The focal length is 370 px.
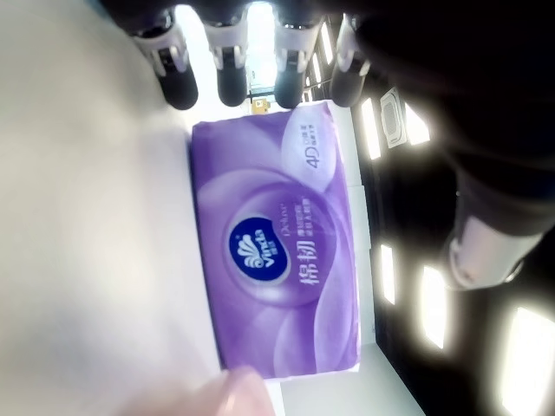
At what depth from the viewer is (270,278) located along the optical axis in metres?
0.150

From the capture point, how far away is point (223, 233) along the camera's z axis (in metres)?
0.150

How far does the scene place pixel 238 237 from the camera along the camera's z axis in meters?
0.150

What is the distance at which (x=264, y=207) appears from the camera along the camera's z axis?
0.150m

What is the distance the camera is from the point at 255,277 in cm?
15.0

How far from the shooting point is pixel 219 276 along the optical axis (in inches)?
5.93

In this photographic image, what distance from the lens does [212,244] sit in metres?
0.151

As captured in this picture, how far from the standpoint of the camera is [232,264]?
15.0 centimetres

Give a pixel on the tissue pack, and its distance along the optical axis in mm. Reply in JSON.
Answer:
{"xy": [275, 246], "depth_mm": 150}
